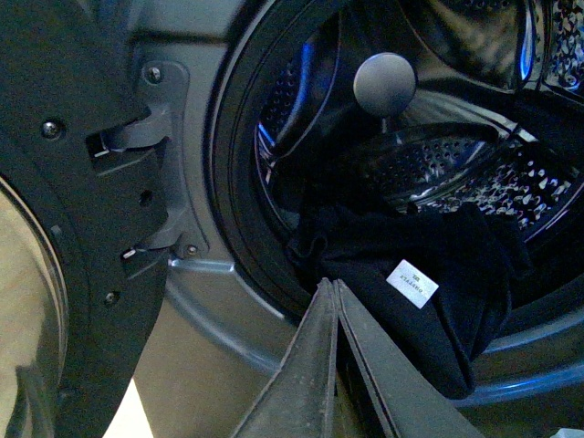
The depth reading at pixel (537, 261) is 38.2 centimeters.
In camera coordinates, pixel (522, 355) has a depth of 37.6 centimeters.
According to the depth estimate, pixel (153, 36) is 22.8 centimeters from the camera.
